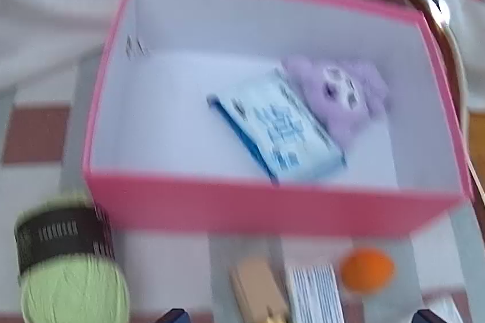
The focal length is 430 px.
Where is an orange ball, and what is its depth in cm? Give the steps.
Pixel: (367, 268)
Opposite edges: (339, 277), (394, 263)
Apparent span = sqrt((394 - 339)^2 + (277 - 263)^2) = 57 px
True span: about 5.0 cm
Distance from the camera = focal length * true span / apparent span = 430 * 5.0 / 57 = 37.7 cm
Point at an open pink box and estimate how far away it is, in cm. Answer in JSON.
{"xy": [271, 204], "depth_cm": 30.0}
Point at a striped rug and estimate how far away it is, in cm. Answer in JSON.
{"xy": [179, 276], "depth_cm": 33.8}
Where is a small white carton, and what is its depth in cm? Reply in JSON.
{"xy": [317, 316], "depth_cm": 33.4}
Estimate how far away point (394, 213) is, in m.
0.332
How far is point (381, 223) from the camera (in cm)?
35.1
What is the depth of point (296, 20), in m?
0.385
